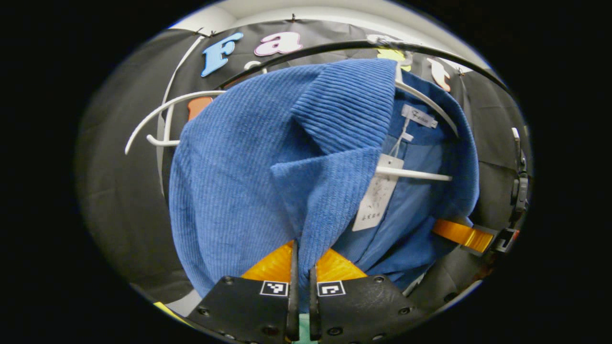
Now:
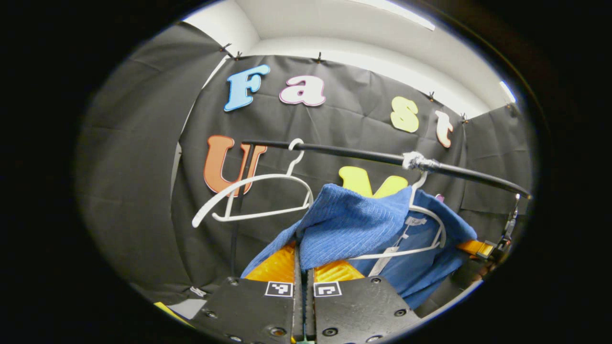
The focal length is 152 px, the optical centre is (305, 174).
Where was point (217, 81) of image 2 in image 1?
[193, 57]
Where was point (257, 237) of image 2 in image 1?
hidden
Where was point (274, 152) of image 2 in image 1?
hidden
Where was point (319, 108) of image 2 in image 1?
[297, 54]
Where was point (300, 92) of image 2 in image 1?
[275, 45]
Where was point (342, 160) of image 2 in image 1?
hidden
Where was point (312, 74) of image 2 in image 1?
[287, 31]
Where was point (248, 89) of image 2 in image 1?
[223, 53]
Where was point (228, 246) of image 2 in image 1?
hidden
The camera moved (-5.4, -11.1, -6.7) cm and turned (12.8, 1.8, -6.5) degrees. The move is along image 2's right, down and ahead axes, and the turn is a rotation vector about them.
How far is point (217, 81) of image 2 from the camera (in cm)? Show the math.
Same point in image 1: (193, 57)
Lens distortion: too large to triangulate
Estimated depth ~ 58.3 cm
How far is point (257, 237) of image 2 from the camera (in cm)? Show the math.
Same point in image 1: hidden, so can't triangulate
Estimated depth ~ 58.1 cm
